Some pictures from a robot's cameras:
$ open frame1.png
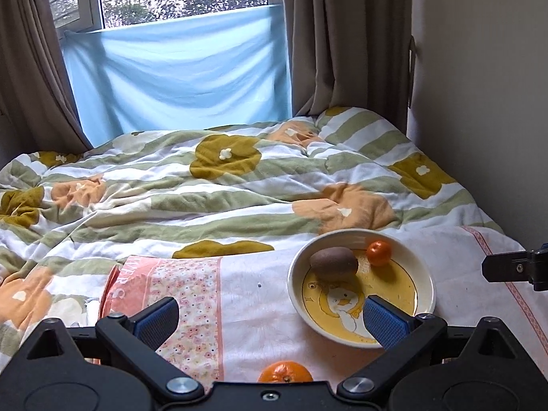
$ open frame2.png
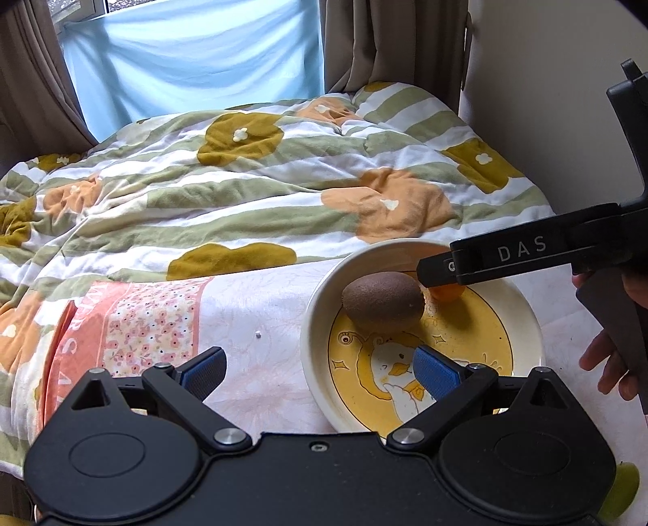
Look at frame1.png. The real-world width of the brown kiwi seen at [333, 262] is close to 39 mm.
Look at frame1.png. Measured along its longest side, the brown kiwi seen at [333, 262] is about 63 mm.
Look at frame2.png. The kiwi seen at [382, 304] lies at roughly 221 mm from the camera.
